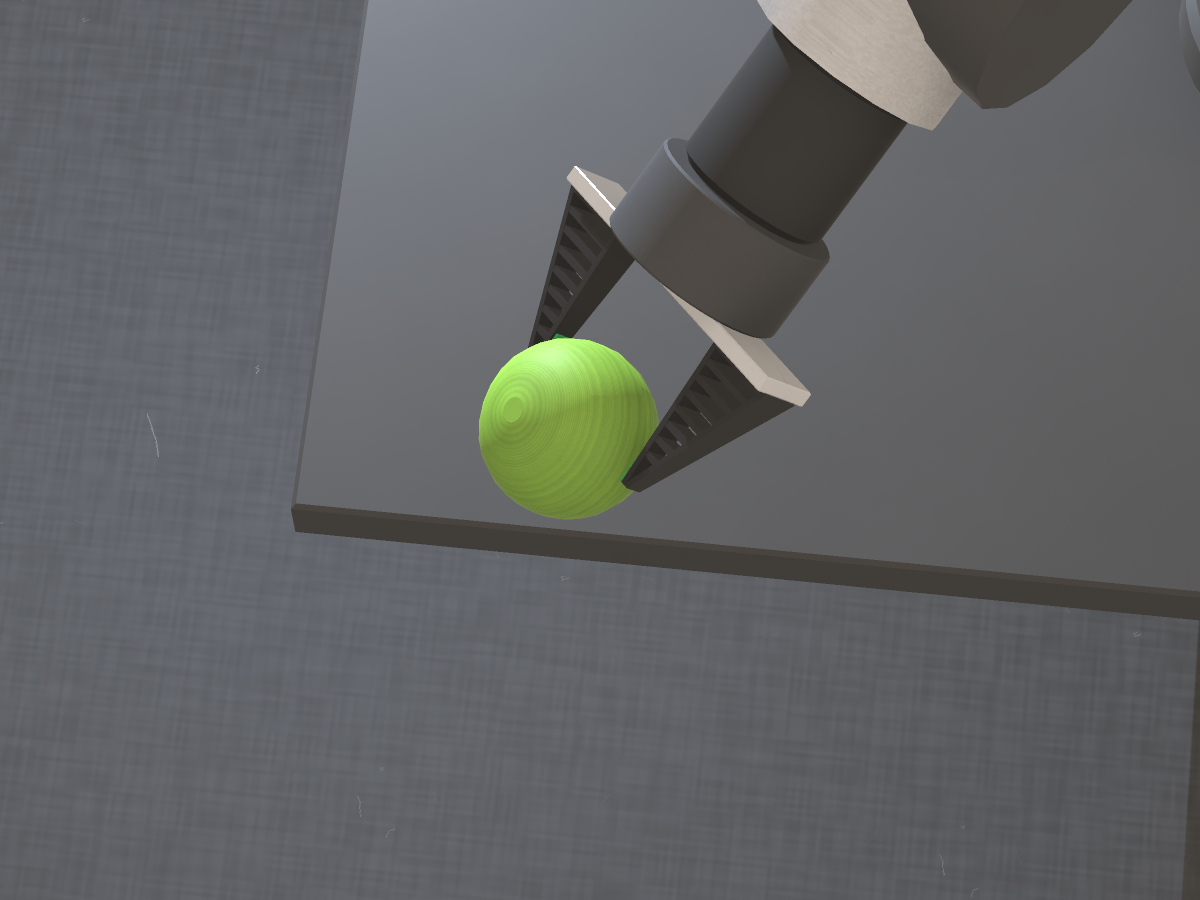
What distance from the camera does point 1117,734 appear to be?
281.9 cm

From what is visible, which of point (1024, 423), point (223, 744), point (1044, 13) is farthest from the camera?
point (223, 744)

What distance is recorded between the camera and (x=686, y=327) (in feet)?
6.200

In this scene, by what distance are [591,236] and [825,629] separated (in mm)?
1282

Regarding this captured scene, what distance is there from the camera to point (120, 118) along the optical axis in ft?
9.809

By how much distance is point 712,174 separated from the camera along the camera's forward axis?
5.013ft

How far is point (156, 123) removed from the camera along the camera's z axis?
2988 millimetres

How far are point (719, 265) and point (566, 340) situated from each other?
2.90 inches

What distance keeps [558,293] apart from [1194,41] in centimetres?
42.4

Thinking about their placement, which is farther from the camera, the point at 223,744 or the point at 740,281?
the point at 223,744

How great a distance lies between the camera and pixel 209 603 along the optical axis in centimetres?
285.9

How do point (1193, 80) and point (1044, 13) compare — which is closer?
point (1044, 13)

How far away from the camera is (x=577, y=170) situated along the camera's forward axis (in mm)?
1593

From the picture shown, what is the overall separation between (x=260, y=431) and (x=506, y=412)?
4.457 ft

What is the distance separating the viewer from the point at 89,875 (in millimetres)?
2792

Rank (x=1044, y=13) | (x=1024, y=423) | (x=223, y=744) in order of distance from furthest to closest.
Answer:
1. (x=223, y=744)
2. (x=1024, y=423)
3. (x=1044, y=13)

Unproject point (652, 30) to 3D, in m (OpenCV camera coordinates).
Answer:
(0.023, -0.181, 1.943)

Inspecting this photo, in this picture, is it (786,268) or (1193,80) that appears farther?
(1193,80)

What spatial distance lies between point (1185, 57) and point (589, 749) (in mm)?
994

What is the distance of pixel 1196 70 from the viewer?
6.283 ft

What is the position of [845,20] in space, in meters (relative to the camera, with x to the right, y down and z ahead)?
(0.082, -0.143, 1.498)

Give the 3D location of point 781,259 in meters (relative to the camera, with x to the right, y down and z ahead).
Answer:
(0.061, -0.065, 1.527)
